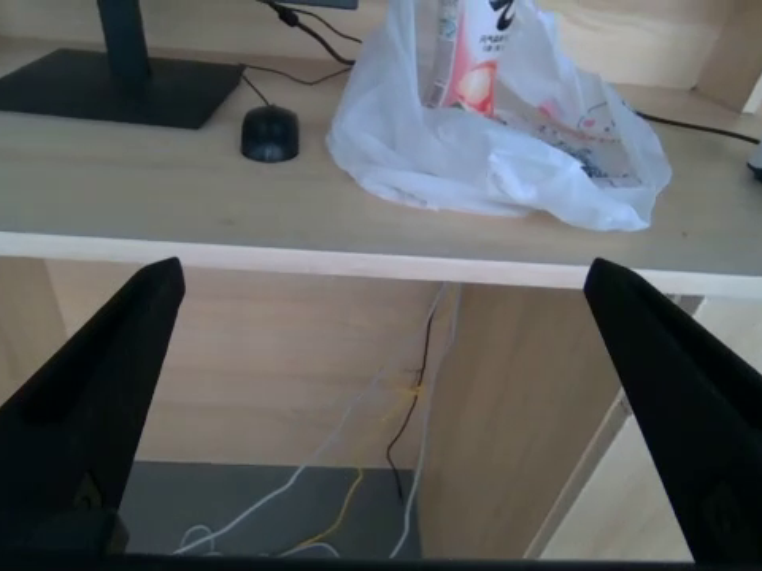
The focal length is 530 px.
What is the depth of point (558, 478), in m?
0.576
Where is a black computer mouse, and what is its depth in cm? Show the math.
Location: (272, 121)
Edges: (242, 134), (297, 134)
Span in pixels = 297 - 242 = 55 px
Actual span: about 4.9 cm
Distance = focal length * actual span / span in pixels = 530 * 4.9 / 55 = 47.2 cm
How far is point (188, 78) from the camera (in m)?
0.583
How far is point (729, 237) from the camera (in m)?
0.417
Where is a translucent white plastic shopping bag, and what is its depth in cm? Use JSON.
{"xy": [567, 159], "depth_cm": 34.0}
